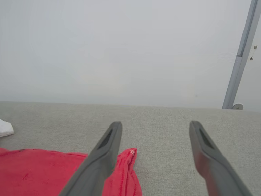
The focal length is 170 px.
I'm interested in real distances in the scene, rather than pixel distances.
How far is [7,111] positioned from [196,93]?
1.829 feet

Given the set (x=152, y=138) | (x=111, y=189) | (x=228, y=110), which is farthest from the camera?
(x=228, y=110)

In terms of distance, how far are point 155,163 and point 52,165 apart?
0.536ft

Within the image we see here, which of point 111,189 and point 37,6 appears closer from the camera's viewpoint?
point 111,189

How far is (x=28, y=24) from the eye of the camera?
52.4 centimetres

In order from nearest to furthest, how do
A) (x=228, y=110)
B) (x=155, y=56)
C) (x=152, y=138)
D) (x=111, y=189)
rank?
(x=111, y=189)
(x=152, y=138)
(x=228, y=110)
(x=155, y=56)

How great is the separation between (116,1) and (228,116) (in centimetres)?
42.7

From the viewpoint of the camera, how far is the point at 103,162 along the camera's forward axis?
0.085 meters

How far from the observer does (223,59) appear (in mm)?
502

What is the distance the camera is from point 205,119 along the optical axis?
0.371 m

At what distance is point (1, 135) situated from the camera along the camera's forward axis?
35.4cm

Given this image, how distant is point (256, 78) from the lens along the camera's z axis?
1.727 feet

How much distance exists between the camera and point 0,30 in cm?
54.1

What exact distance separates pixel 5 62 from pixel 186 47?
0.595 metres

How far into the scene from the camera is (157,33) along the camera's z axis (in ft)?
1.611

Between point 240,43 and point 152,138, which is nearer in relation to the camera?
point 152,138

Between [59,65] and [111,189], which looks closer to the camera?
[111,189]

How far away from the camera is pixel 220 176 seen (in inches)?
2.48

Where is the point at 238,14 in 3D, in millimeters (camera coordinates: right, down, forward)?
(310, -241, 438)

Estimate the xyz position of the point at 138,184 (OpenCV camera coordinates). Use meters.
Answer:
(0.011, 0.123, 0.238)

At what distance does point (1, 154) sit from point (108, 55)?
0.366m

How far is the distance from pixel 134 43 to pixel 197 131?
467 millimetres

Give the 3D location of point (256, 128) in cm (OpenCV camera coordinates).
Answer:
(28.0, 6.8, 33.7)
